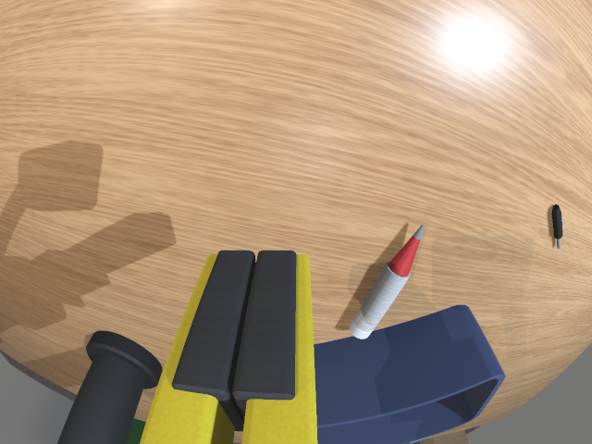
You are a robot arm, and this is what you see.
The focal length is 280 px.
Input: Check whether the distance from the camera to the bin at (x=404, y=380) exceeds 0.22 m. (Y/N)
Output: N
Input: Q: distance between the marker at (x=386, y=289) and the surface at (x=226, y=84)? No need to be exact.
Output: 0.15 m
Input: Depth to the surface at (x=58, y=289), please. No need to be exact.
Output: 0.19 m
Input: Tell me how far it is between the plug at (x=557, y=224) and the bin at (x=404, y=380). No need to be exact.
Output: 0.17 m
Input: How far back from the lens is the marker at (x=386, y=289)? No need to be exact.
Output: 0.17 m
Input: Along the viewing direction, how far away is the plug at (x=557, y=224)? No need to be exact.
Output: 0.15 m
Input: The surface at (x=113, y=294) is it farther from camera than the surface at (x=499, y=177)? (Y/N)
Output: Y
